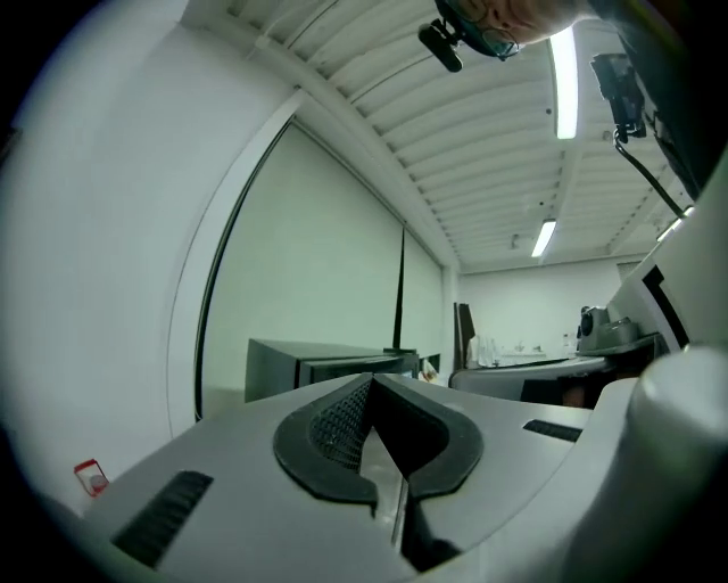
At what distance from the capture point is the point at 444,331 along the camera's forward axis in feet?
10.909

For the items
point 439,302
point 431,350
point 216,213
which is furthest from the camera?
point 439,302

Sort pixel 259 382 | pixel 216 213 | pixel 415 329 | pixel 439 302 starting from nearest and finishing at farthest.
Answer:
pixel 259 382, pixel 216 213, pixel 415 329, pixel 439 302

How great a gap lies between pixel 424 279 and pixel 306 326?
2223mm

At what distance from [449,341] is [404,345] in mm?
1671

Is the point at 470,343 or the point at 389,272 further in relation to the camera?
the point at 470,343

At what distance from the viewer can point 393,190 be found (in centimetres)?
182.1

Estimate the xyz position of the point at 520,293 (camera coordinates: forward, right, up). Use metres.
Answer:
(3.191, 3.520, -0.071)

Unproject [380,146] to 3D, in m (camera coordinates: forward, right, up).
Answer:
(1.469, 0.133, 1.490)

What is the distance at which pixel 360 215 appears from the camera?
1.608m

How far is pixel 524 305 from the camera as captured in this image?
3.083 m

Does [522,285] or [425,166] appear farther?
[522,285]

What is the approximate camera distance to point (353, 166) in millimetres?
1512

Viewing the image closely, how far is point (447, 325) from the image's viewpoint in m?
3.323

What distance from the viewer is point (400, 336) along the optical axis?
207.2cm

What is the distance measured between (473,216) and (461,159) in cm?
113.4

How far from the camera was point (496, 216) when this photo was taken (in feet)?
7.464

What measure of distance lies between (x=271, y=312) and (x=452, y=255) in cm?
360.2

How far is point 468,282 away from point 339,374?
450.3 cm

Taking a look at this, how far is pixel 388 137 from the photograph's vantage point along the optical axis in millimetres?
1429

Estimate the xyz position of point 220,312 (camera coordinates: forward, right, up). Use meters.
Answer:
(0.672, -0.707, -0.108)

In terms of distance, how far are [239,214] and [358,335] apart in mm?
1230
